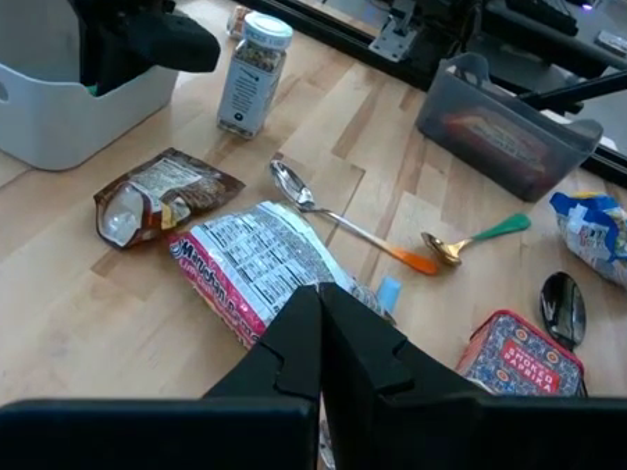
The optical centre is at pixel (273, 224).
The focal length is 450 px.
Where is the spice jar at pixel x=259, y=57 located with respect to the camera? Answer as x, y, z in cm, with axes x right, y down, z forward.
(-1.3, -14.6, 39.5)

What are the coordinates, in cm, of the brown packet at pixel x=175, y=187 in a camera-centered frame with axes x right, y down, z forward?
(-7.6, -2.9, 35.2)

